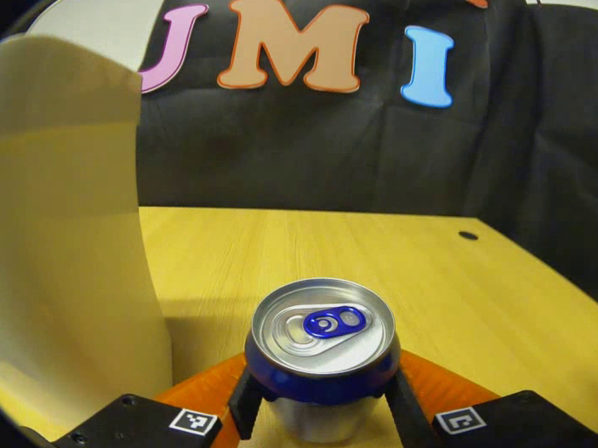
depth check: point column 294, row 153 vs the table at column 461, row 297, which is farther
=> Point column 294, row 153
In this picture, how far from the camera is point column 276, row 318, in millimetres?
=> 111 mm
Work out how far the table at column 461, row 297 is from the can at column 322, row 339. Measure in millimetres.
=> 352 mm
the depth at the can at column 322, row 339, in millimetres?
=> 99 mm
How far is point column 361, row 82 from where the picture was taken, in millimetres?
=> 557 mm
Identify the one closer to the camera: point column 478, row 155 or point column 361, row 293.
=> Point column 361, row 293
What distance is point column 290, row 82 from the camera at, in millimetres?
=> 547 mm
